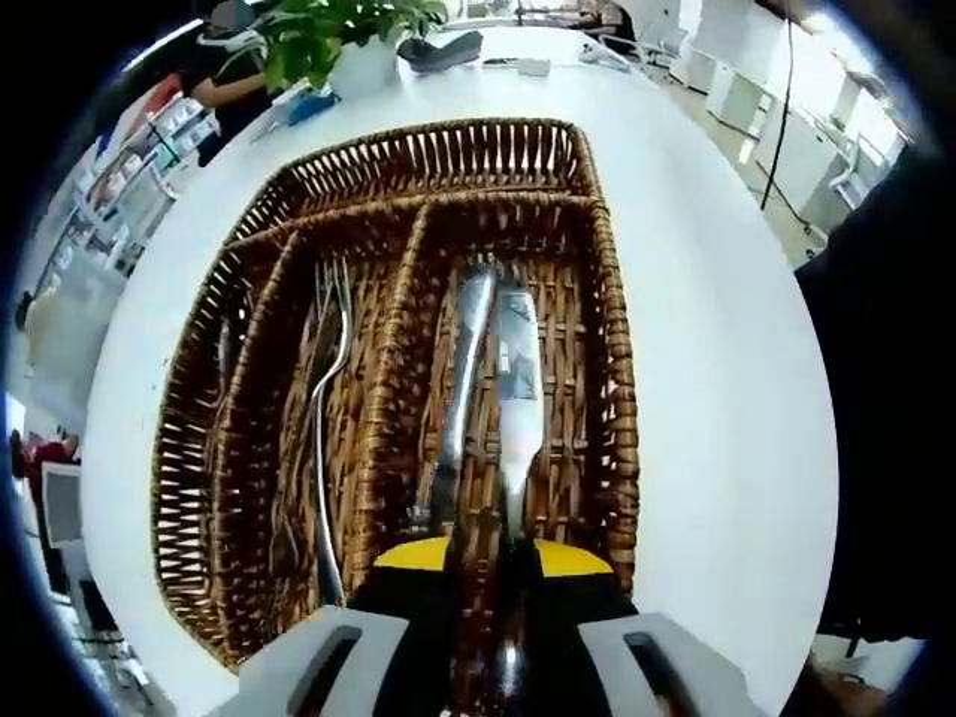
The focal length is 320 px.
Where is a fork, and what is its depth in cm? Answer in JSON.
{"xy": [336, 277], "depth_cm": 16.4}
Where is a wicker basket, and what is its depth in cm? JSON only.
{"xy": [496, 153], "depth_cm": 18.4}
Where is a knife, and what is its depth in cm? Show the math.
Pixel: (516, 321)
Endpoints: (499, 411), (542, 409)
Apparent size = √((542 - 499)² + (411 - 409)²) = 43 px
Physical size ≈ 1.9 cm
Distance from the camera = focal length · physical size / apparent size = 320 · 1.9 / 43 = 14.1 cm
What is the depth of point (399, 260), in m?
0.171
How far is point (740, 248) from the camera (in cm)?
17.4
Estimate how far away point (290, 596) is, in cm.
11.9
